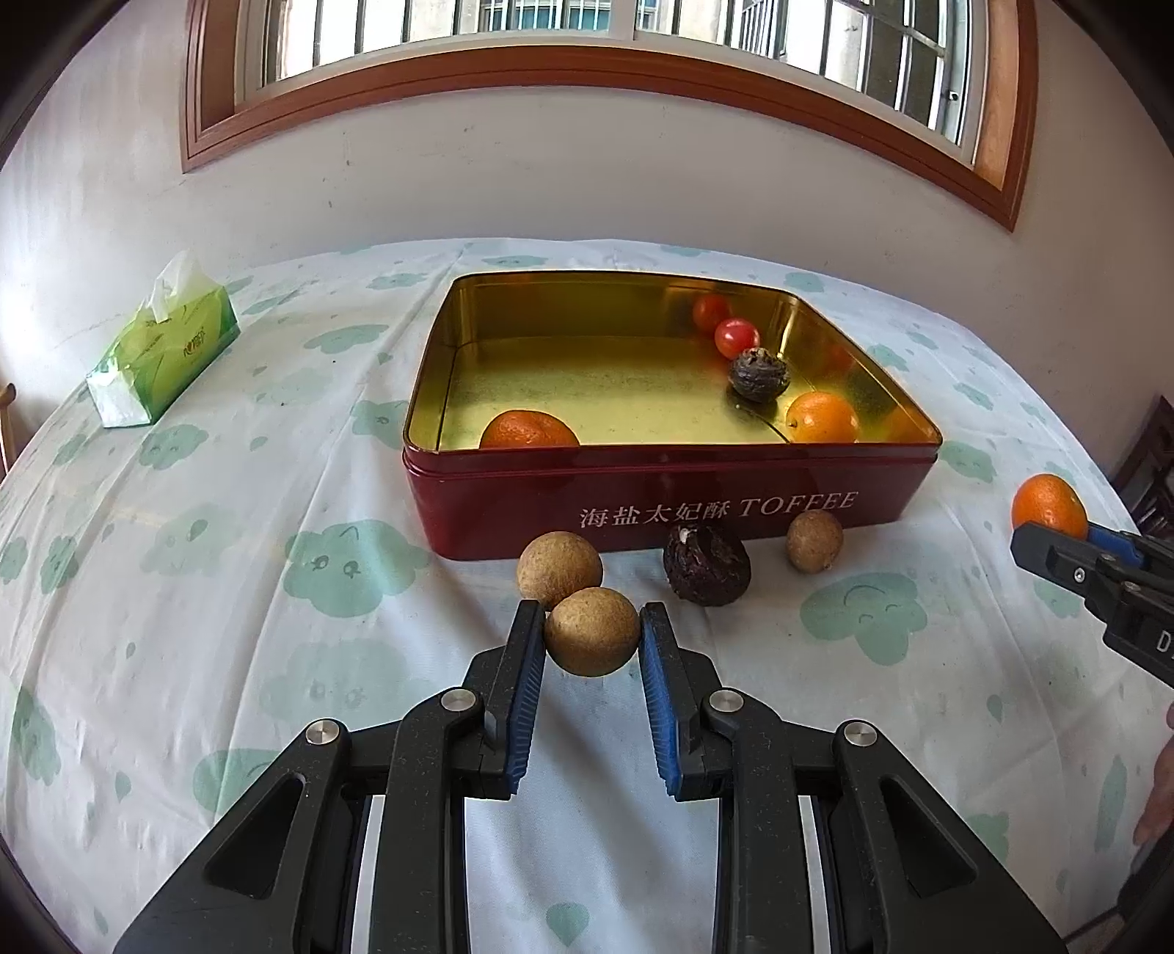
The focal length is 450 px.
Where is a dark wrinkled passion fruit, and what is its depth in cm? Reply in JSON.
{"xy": [706, 564], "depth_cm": 14.3}
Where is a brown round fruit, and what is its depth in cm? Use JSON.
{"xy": [593, 630], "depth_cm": 10.8}
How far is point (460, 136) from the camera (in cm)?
46.5
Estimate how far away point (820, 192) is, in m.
0.51
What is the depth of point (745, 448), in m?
0.14
